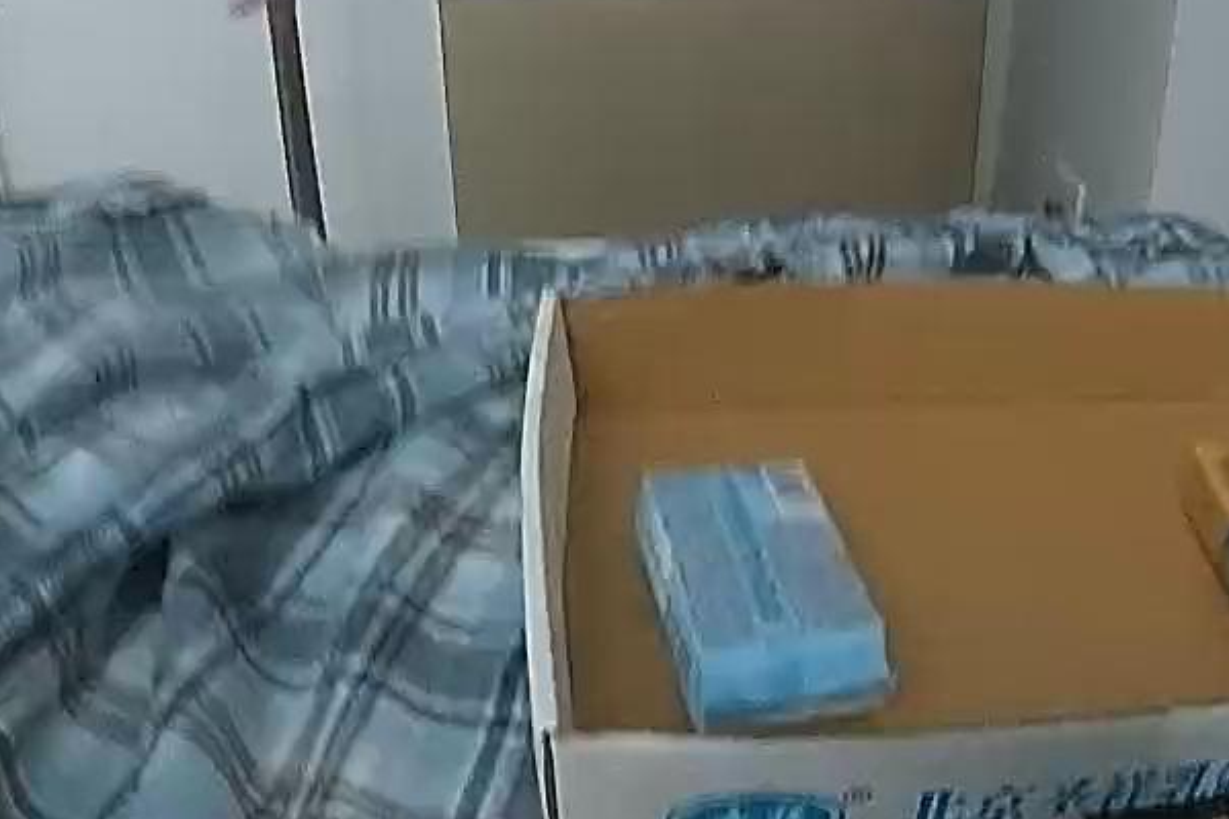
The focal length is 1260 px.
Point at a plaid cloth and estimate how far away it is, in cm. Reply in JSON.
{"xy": [3, 643], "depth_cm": 25.4}
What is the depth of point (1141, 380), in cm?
38.7
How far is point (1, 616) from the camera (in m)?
0.257
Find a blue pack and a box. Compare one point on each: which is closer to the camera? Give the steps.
Blue pack: pixel (764, 594), depth ≈ 26.5 cm
Box: pixel (926, 789), depth ≈ 21.8 cm
Comparison: 21.8 < 26.5
Closer to the camera: box
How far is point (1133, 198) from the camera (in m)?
1.422
